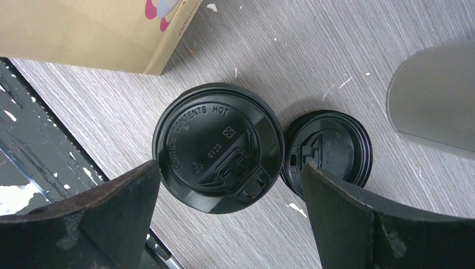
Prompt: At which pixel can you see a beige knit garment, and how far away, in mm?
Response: This photo doesn't show any beige knit garment.

Prompt: How far ahead of the fingertips, along the approach axis, is the lidded cup at (217,147)?
Response: 12 mm

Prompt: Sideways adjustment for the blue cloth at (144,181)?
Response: This image doesn't seem to have a blue cloth in it.

